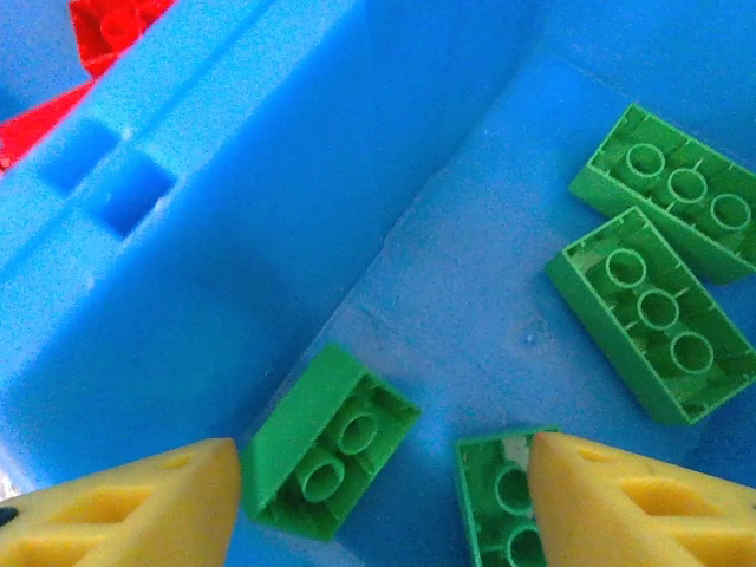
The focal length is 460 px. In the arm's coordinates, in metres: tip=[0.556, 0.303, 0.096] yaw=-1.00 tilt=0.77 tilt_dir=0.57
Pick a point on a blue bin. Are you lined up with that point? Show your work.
Blue bin: at (292, 176)
Spot straight below the gripper: (385, 452)
Error right in the picture ≈ -0.016 m
Error up in the picture ≈ 0.049 m
Picture right, in the arm's axes = (cos(yaw), sin(yaw)) = (cos(-1.00), sin(-1.00)) = (0.540, -0.841)
Picture up, in the arm's axes = (-sin(yaw), cos(yaw)) = (0.841, 0.540)
Move = error right · picture right + error up · picture up = -0.016 · (0.540, -0.841) + 0.049 · (0.841, 0.540) = (0.033, 0.040) m
New position = tip + move = (0.556, 0.303) + (0.033, 0.040) = (0.589, 0.343) m
Distance to move = √(0.033² + 0.040²) = 0.052 m
Lined up (within 0.02 m)? 0.052 ≥ 0.02, so no
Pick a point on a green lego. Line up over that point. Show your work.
Green lego: at (334, 430)
Spot straight below the gripper: (385, 452)
Error right in the picture ≈ -0.014 m
Error up in the picture ≈ 0.006 m
Picture right, in the arm's axes = (cos(yaw), sin(yaw)) = (cos(-1.00), sin(-1.00)) = (0.540, -0.841)
Picture up, in the arm's axes = (-sin(yaw), cos(yaw)) = (0.841, 0.540)
Move = error right · picture right + error up · picture up = -0.014 · (0.540, -0.841) + 0.006 · (0.841, 0.540) = (-0.003, 0.015) m
New position = tip + move = (0.556, 0.303) + (-0.003, 0.015) = (0.553, 0.318) m
Distance to move = √((-0.003)² + 0.015²) = 0.015 m
Lined up to begin with (within 0.02 m)? 0.015 < 0.02, so yes
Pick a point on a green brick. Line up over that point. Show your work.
Green brick: at (693, 194)
Spot straight below the gripper: (385, 452)
Error right in the picture ≈ 0.108 m
Error up in the picture ≈ 0.081 m
Picture right, in the arm's axes = (cos(yaw), sin(yaw)) = (cos(-1.00), sin(-1.00)) = (0.540, -0.841)
Picture up, in the arm's axes = (-sin(yaw), cos(yaw)) = (0.841, 0.540)
Move = error right · picture right + error up · picture up = 0.108 · (0.540, -0.841) + 0.081 · (0.841, 0.540) = (0.126, -0.047) m
New position = tip + move = (0.556, 0.303) + (0.126, -0.047) = (0.682, 0.256) m
Distance to move = √(0.126² + (-0.047)²) = 0.134 m
Lined up to begin with (within 0.02 m)? 0.134 ≥ 0.02, so no
